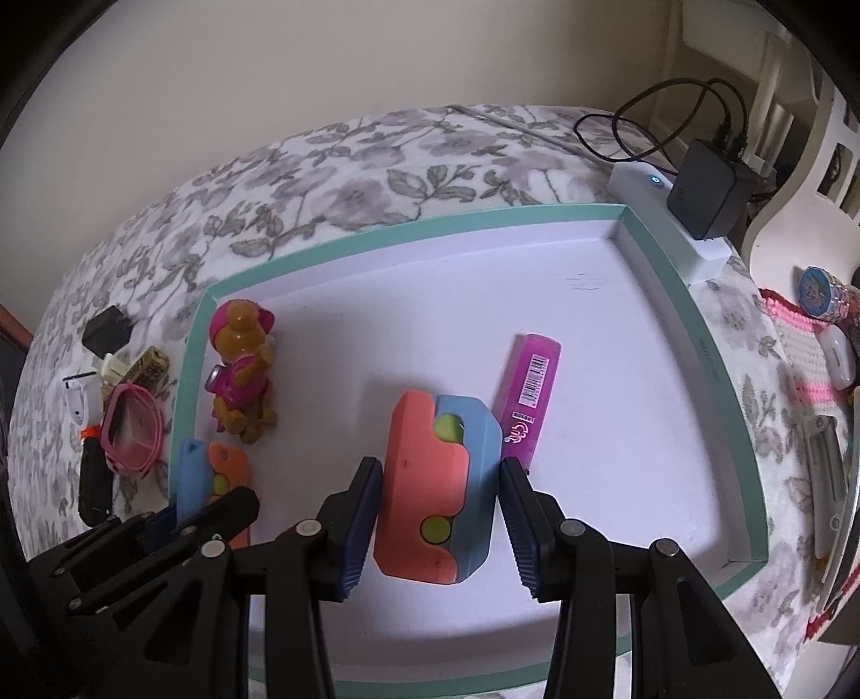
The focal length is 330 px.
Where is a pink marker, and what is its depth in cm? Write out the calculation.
Position in the image: (527, 401)
Edge pixels: (507, 396), (547, 408)
Apparent size = √((547 − 507)² + (408 − 396)²) = 42 px
True size ≈ 1.9 cm
Distance from the camera = focal length × true size / apparent size = 330 × 1.9 / 42 = 14.9 cm
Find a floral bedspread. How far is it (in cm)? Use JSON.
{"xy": [336, 180], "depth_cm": 25.7}
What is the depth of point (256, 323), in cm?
15.8
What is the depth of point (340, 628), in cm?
12.0
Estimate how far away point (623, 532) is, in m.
0.126
